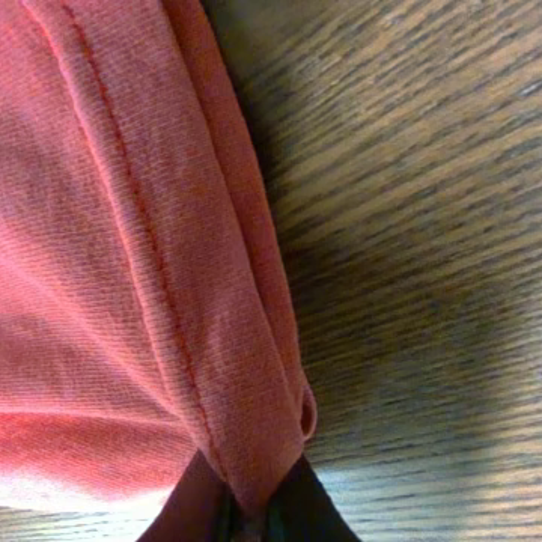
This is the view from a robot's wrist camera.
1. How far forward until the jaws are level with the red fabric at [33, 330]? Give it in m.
0.017 meters
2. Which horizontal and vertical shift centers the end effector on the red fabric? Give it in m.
0.046 meters to the left, 0.016 meters up
